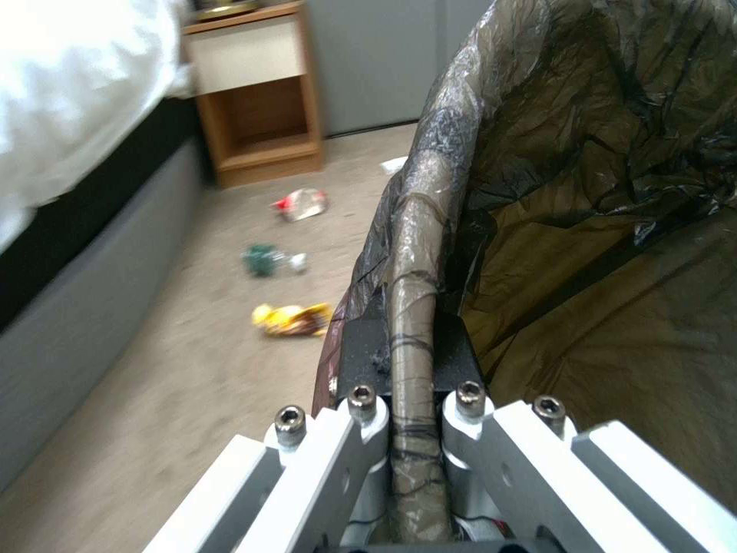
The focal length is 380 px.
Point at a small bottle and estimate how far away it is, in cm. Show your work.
Position in the image: (262, 258)
Opposite edges: (242, 259), (305, 259)
Size in the image = 305 - 242 = 63 px
Real size ≈ 16.0 cm
Distance from the camera = focal length · real size / size in the image = 380 · 16.0 / 63 = 96.5 cm
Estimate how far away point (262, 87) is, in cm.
147.9
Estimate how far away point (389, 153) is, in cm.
139.0
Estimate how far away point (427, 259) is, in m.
0.111
